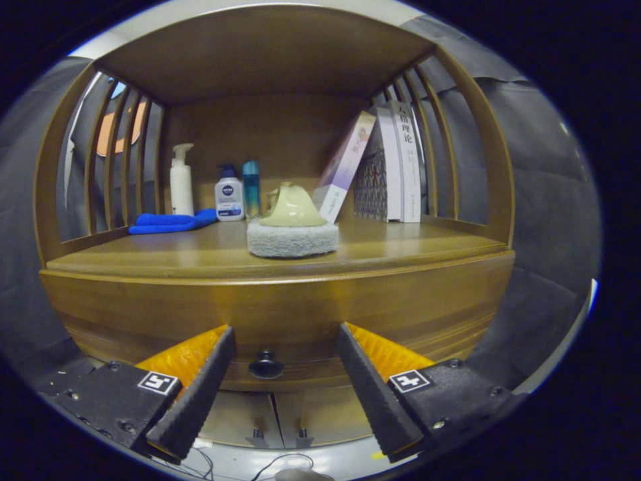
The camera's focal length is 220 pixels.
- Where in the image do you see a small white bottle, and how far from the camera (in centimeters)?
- (229, 194), 40.6 centimeters
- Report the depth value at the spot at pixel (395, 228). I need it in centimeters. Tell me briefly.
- Approximately 28.2 centimeters.
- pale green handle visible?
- yes
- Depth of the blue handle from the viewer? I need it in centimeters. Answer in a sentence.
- I don't see the blue handle anywhere in the frame.
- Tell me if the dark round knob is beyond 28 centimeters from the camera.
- no
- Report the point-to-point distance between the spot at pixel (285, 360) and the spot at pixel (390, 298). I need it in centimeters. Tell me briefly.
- Roughly 9.5 centimeters.
